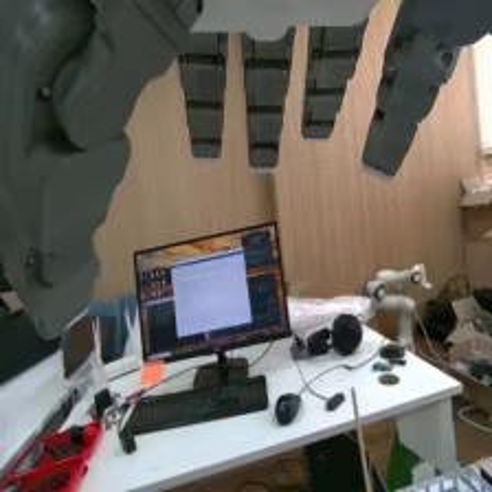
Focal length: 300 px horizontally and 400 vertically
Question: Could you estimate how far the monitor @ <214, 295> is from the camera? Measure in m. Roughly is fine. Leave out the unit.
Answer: 1.07

